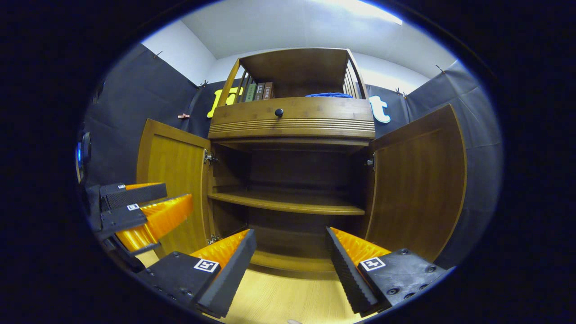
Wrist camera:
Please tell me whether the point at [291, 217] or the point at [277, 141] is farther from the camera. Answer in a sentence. Between the point at [291, 217] and the point at [277, 141], the one lying at greater depth is the point at [291, 217].
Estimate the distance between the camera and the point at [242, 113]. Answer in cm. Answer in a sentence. The scene depth at the point at [242, 113] is 42.5 cm.
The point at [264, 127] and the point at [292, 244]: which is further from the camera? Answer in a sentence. Between the point at [264, 127] and the point at [292, 244], the object deeper in the scene is the point at [292, 244].
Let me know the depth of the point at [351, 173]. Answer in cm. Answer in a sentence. From the viewpoint of this photo, the point at [351, 173] is 56.2 cm away.
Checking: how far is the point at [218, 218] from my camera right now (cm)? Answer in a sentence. Relative to the camera, the point at [218, 218] sits at a depth of 49.4 cm.
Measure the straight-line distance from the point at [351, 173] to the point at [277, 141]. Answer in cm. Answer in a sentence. The straight-line distance between the point at [351, 173] and the point at [277, 141] is 35.4 cm.
